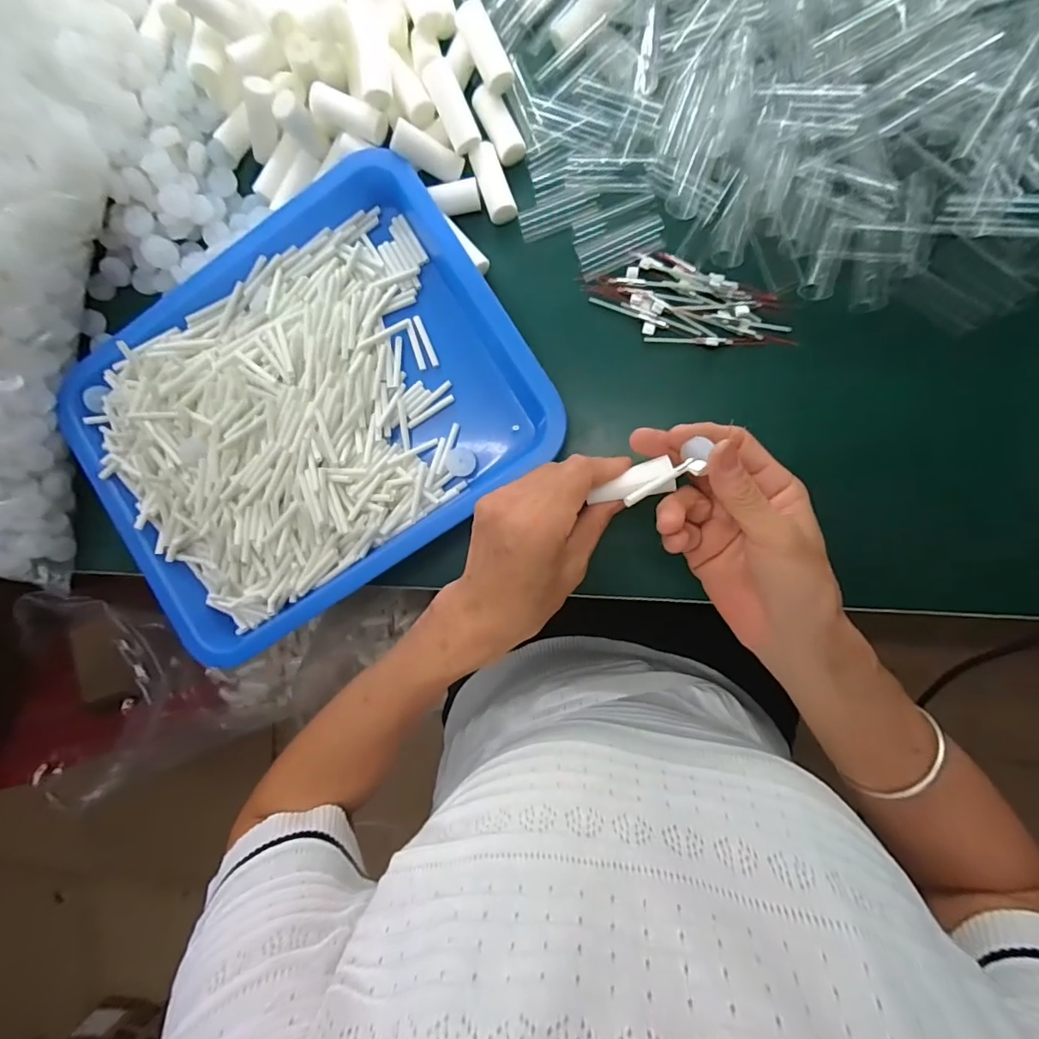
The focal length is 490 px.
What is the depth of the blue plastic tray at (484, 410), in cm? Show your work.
Endpoints: (109, 520), (485, 277)
Real span ≈ 33.7 cm
Span in the image = √((485 - 109)² + (520 - 277)²) = 448 px
Distance = focal length × real span / span in the image = 490 × 33.7 / 448 = 36.9 cm
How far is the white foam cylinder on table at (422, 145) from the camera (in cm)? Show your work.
Endpoints: (392, 132), (461, 176)
Real span ≈ 5.8 cm
Span in the image = √((461 - 392)² + (176 - 132)²) = 82 px
Distance = focal length × real span / span in the image = 490 × 5.8 / 82 = 34.7 cm
